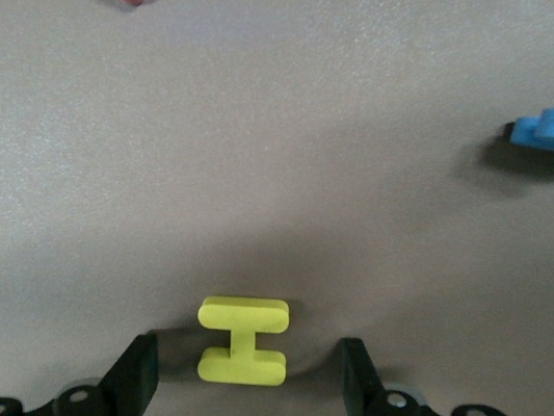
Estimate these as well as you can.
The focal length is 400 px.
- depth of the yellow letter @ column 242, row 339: 14.2cm.
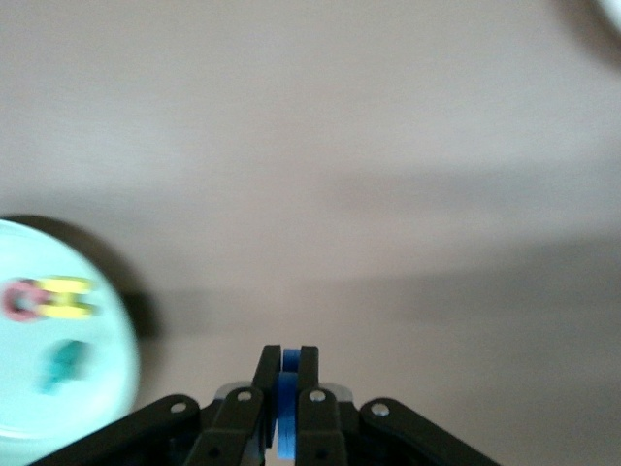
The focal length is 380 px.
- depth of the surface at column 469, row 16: 26.0cm.
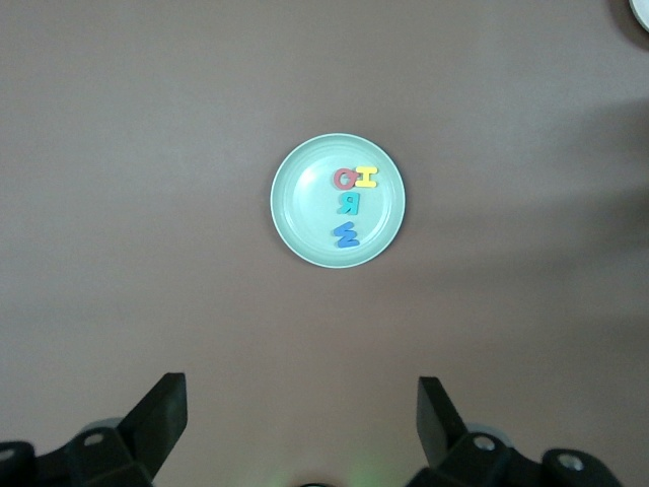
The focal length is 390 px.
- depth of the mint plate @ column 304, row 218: 60.7cm.
